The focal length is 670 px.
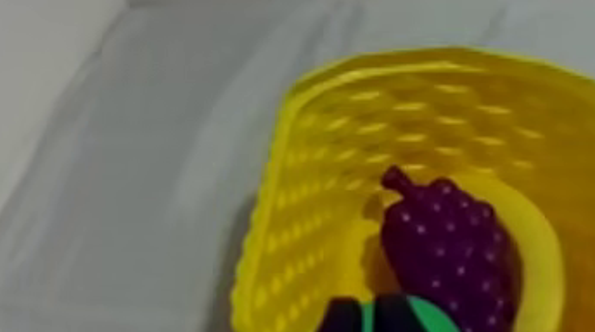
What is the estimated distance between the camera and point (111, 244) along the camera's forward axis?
1.517 ft

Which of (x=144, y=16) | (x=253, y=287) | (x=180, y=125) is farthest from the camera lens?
(x=144, y=16)

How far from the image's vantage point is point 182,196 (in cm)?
48.7

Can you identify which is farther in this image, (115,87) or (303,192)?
(115,87)

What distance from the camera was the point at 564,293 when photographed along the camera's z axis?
1.143ft

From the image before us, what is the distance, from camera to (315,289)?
361mm

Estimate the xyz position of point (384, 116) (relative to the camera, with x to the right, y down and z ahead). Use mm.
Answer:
(53, -30, 405)

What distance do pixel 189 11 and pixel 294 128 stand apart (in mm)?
391

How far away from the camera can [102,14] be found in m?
0.687

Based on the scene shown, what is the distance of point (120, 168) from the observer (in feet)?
1.722

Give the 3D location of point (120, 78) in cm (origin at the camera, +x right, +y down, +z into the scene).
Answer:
(-17.2, -8.4, 62.8)

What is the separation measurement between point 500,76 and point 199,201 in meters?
0.229

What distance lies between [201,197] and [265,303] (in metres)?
0.201

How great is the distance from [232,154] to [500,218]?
216 mm

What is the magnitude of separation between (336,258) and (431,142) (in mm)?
93

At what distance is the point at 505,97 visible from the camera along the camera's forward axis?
380 millimetres

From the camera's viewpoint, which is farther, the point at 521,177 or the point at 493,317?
the point at 521,177

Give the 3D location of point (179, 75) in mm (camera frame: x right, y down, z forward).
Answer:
(-110, -84, 613)

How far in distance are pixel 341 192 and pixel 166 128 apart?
0.202 metres

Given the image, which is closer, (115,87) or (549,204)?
(549,204)

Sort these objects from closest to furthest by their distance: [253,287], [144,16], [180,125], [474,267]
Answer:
[253,287] → [474,267] → [180,125] → [144,16]

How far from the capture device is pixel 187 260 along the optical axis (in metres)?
0.439

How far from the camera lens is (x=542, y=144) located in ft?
1.242
